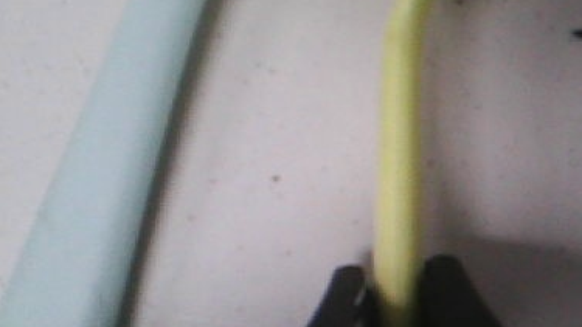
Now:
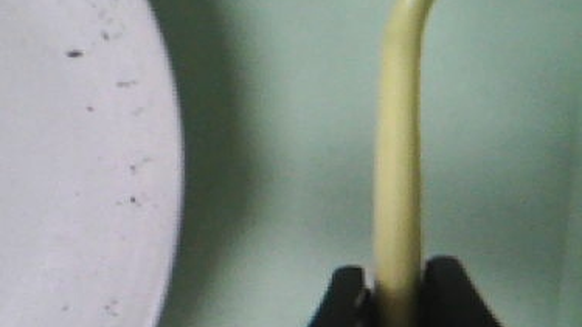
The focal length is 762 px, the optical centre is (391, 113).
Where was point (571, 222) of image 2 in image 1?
out of view
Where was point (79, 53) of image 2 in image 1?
out of view
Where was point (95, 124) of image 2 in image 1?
out of view
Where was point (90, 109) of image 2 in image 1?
out of view
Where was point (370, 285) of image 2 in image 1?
on the gripper
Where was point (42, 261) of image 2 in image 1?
out of view
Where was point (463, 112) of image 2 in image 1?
out of view
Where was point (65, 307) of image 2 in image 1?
out of view
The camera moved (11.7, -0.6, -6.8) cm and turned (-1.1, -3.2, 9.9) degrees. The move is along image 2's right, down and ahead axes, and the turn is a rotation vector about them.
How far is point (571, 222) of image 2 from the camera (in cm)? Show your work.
In image 1: out of view, so can't triangulate
Depth ≈ 17.8 cm
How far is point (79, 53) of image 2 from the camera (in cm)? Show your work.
In image 1: out of view, so can't triangulate
Depth ≈ 19.4 cm
